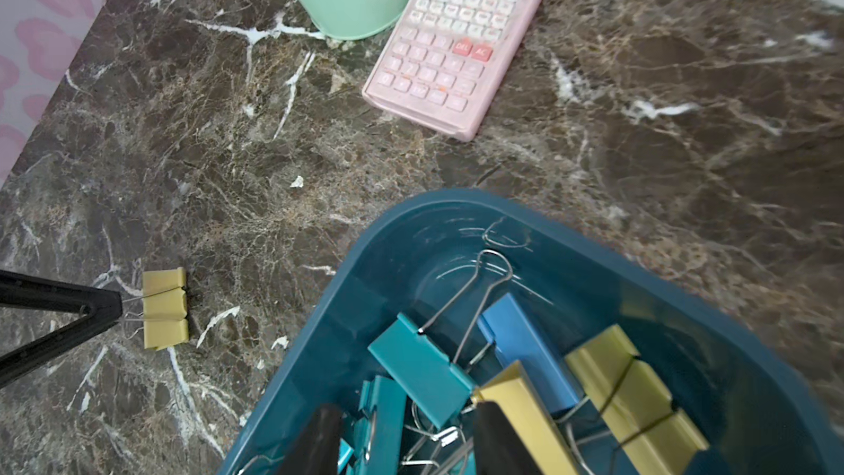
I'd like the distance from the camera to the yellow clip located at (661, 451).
14.0 cm
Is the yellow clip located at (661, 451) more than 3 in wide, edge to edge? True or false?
false
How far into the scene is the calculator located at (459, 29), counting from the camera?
21.8 cm
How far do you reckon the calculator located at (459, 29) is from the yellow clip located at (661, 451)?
21.9 cm
